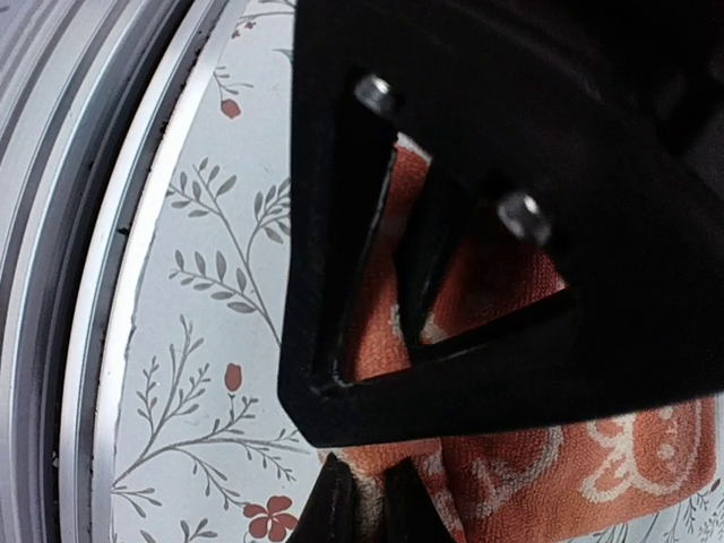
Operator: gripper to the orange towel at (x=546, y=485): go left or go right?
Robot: Right
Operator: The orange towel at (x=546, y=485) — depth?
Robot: 0.098 m
